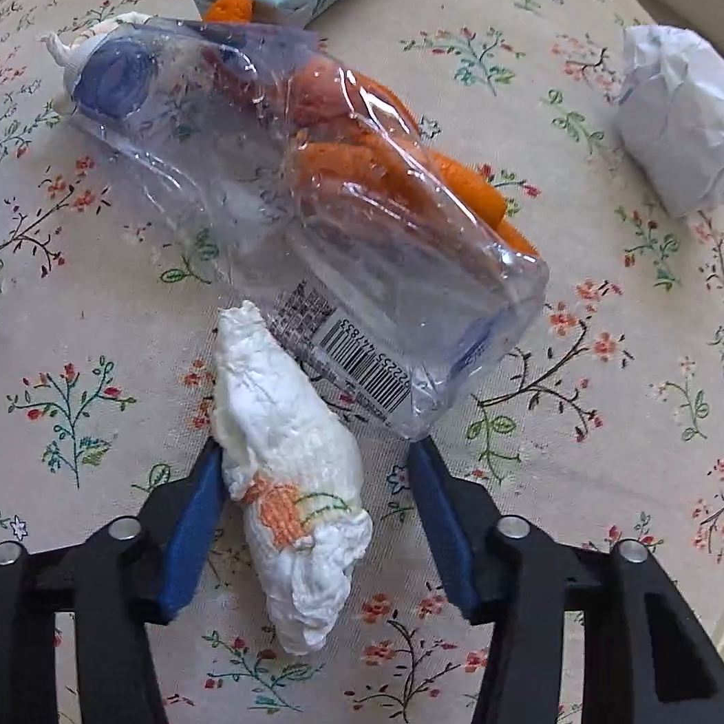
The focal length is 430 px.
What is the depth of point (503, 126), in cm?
13.9
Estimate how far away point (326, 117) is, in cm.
9.6
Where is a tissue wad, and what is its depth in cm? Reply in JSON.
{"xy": [290, 479], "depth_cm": 9.5}
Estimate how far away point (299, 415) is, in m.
0.10
